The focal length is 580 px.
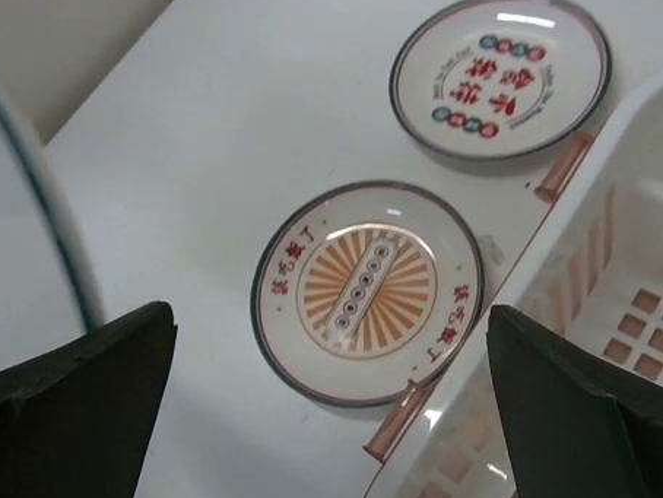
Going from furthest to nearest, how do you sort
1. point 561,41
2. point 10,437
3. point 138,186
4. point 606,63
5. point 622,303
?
point 138,186, point 561,41, point 606,63, point 622,303, point 10,437

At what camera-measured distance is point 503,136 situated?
0.505 metres

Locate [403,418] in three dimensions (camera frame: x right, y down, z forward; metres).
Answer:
(0.037, 0.087, 0.294)

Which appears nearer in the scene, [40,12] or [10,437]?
[10,437]

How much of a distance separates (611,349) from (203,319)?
34.3 centimetres

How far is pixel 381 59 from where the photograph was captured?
1.955 ft

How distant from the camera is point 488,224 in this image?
1.576 feet

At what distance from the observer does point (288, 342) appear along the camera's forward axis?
49.1 cm

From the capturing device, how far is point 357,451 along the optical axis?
437 mm

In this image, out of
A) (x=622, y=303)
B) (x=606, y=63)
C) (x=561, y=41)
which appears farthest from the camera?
(x=561, y=41)

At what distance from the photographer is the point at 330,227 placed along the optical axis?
20.67 inches

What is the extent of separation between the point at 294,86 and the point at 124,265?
10.16 inches

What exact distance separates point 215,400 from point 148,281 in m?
0.150

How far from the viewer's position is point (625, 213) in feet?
1.165

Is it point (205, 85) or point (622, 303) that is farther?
point (205, 85)

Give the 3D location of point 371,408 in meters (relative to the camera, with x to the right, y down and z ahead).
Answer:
(0.032, 0.124, 0.447)

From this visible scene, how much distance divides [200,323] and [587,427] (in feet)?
1.557

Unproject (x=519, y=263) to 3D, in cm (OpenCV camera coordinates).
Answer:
(9.6, 0.7, 29.0)

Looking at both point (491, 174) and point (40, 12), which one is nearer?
point (491, 174)

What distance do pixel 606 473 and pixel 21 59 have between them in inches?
29.91

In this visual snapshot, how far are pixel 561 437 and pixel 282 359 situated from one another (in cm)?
39.8

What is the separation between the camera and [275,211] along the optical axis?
0.558 meters

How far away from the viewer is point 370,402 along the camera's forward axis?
1.449 feet
